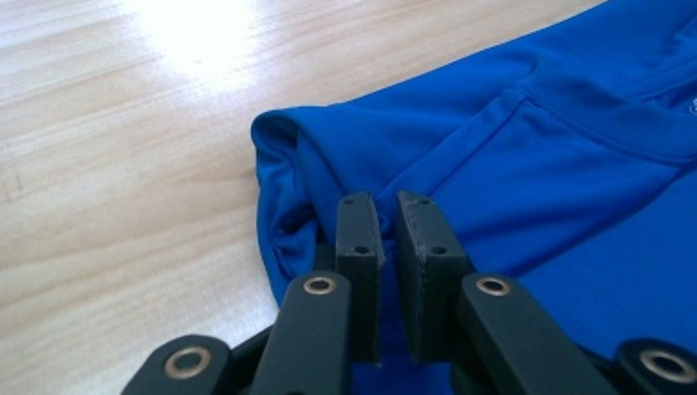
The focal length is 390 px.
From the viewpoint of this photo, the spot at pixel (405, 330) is 8 cm away.
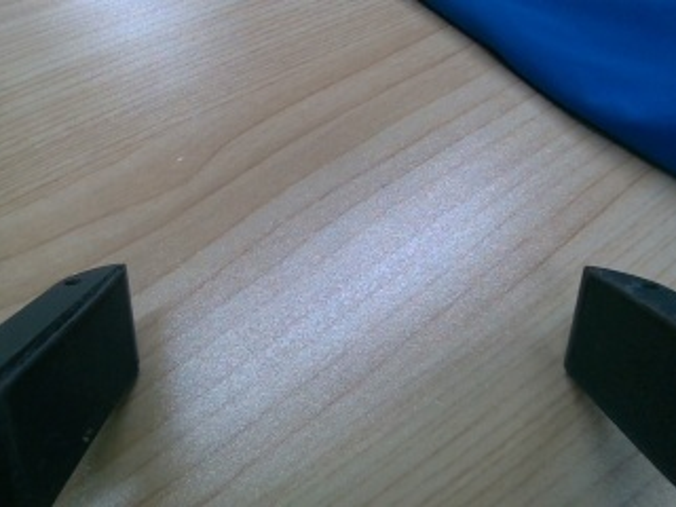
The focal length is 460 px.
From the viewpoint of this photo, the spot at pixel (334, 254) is 11 cm away.
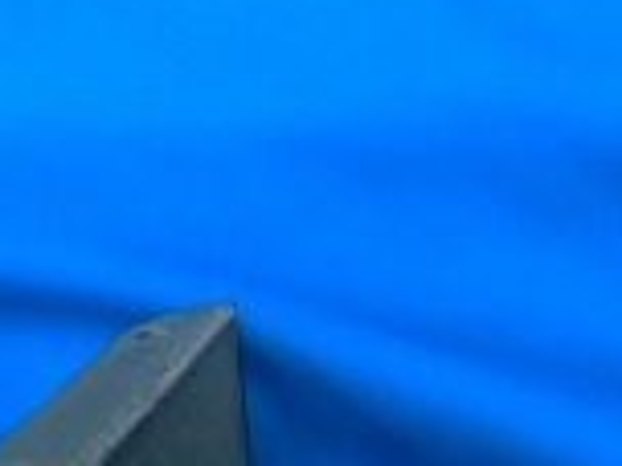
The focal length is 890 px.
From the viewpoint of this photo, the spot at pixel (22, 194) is 13 cm away.
